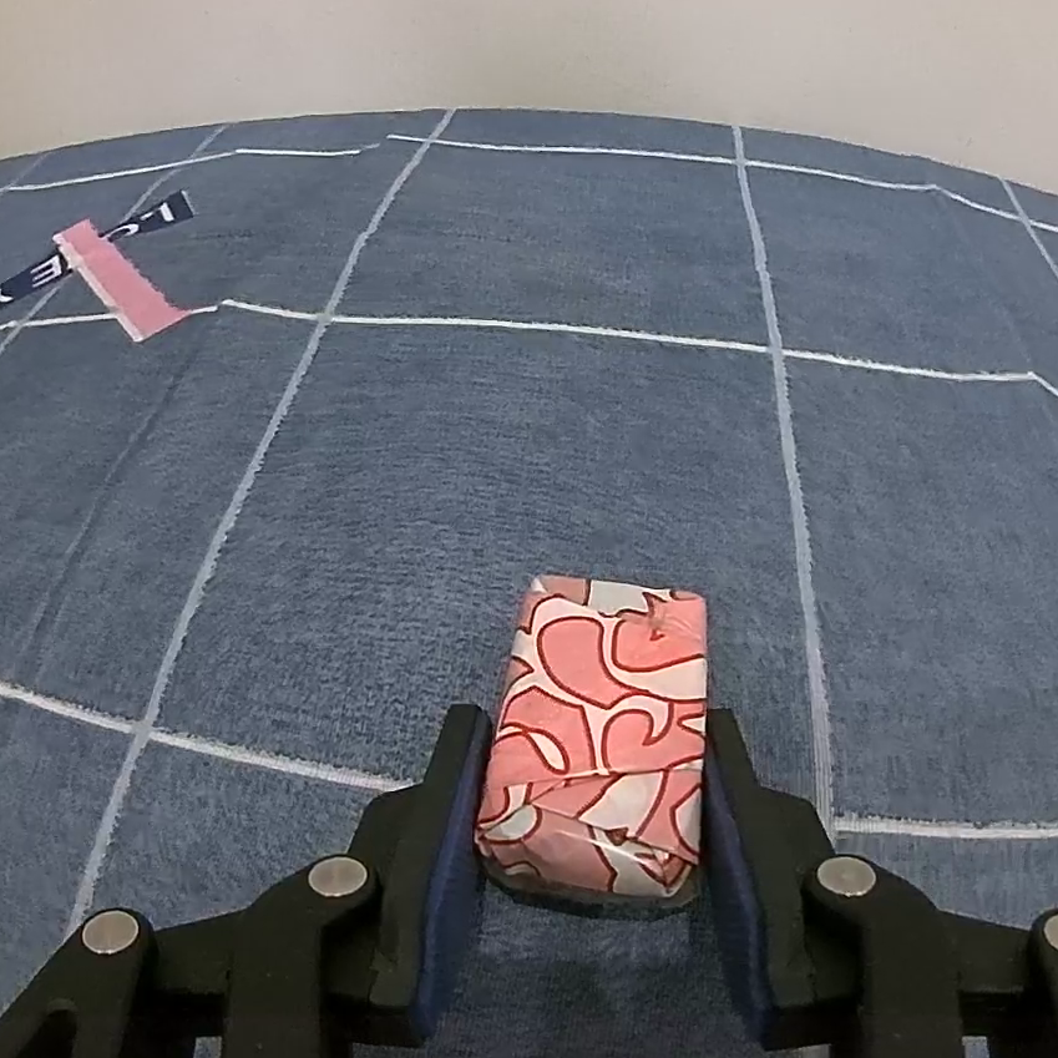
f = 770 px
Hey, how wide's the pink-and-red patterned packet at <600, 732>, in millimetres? The real-world width of the pink-and-red patterned packet at <600, 732> is close to 30 millimetres.
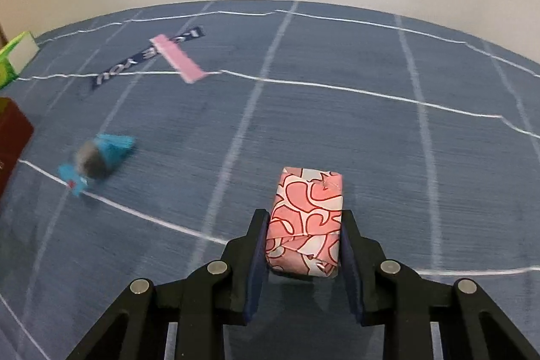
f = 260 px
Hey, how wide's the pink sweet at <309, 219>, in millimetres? The real-world width of the pink sweet at <309, 219> is close to 29 millimetres.
